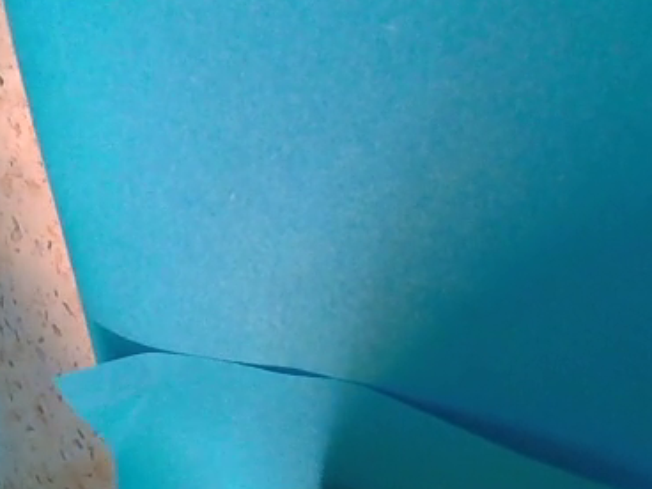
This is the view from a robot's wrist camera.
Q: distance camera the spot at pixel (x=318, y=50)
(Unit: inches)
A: I'd estimate 2.9 inches.
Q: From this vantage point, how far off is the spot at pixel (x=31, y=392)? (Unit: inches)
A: I'd say 5.6 inches.
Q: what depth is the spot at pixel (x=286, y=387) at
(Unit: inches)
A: 3.6 inches from the camera.
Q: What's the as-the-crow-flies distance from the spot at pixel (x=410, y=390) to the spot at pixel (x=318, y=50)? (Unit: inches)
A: Close to 1.5 inches.
